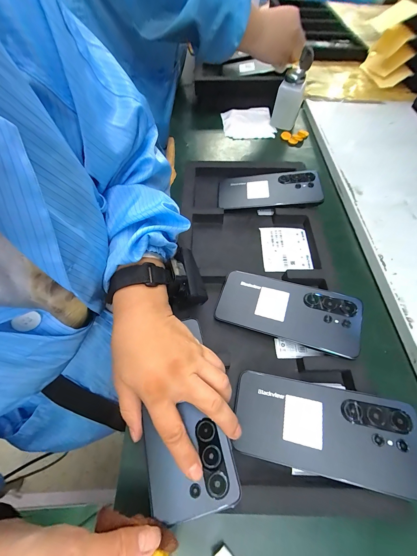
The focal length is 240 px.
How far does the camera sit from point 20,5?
6.07 inches

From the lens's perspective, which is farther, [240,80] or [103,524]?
[240,80]

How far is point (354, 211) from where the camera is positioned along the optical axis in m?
0.41

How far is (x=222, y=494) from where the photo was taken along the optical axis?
0.672 feet

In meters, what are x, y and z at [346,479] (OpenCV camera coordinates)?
(0.123, 0.180, 0.216)

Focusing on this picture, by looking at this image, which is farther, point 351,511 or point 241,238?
point 241,238

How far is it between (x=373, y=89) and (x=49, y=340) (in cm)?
93.4

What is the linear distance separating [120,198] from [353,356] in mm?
306

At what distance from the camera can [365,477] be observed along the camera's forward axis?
0.704 feet

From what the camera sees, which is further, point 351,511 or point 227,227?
point 227,227

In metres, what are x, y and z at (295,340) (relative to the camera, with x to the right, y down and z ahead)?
(0.102, 0.073, 0.284)

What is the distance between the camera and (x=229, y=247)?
0.38 metres

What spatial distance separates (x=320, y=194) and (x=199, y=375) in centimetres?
33.7

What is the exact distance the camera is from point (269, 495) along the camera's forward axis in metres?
0.21

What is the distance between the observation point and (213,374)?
22.9cm

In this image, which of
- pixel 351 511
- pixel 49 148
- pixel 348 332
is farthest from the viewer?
pixel 348 332

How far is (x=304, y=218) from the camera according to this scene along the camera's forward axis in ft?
1.28

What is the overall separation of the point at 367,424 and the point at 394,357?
0.364 ft

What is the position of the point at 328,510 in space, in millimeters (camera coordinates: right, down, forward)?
(103, 199, 208)

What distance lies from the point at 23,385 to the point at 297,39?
676 millimetres

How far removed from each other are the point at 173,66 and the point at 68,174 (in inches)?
19.11

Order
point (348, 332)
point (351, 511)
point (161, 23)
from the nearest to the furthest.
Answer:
point (351, 511), point (348, 332), point (161, 23)

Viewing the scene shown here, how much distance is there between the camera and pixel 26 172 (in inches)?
6.28
